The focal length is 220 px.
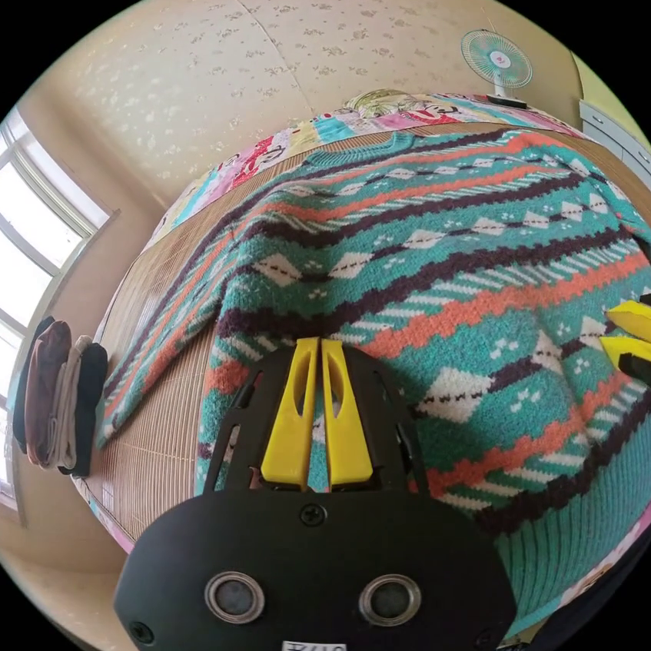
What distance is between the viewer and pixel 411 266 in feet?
0.620

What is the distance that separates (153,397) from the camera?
0.842 feet

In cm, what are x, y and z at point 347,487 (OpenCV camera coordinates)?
(0.7, 5.1, 5.7)

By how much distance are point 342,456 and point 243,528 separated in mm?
39

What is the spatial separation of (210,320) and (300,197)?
21.2cm

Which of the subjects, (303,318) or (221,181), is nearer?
(303,318)

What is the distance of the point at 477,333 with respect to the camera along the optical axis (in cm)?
12.9

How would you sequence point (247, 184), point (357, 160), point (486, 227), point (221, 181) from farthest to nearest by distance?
point (221, 181) > point (247, 184) > point (357, 160) > point (486, 227)

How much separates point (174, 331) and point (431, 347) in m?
0.311

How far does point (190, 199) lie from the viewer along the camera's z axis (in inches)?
36.29

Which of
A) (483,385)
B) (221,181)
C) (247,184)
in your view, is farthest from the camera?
(221,181)

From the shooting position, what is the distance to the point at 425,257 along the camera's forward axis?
187 millimetres

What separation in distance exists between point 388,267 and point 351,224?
9.0 centimetres

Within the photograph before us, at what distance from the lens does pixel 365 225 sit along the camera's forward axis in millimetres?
240

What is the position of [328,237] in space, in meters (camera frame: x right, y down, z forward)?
(0.004, -0.107, 0.255)

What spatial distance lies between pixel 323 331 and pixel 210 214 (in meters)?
0.613

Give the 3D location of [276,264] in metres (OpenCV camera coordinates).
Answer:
(-0.047, -0.059, 0.205)

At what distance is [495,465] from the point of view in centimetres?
9.1

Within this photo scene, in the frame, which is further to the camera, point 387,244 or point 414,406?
point 387,244

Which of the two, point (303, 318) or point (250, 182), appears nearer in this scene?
point (303, 318)

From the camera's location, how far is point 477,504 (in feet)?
0.275

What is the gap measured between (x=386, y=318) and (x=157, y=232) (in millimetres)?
1287

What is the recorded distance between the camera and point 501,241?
0.543 ft
